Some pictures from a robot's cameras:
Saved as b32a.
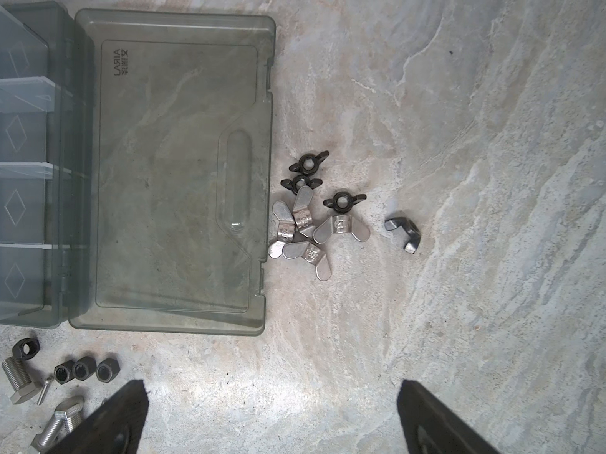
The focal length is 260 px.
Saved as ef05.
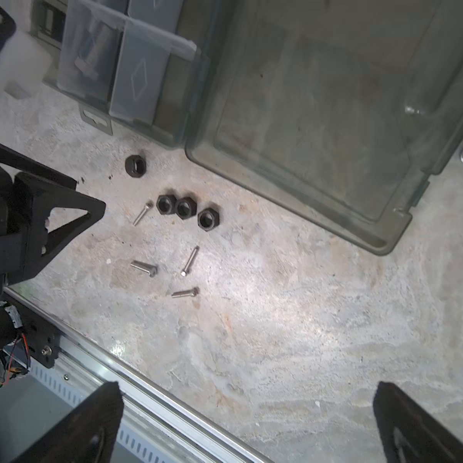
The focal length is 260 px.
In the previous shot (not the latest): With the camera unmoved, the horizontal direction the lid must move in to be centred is right.
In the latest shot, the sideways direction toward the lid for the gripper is right.
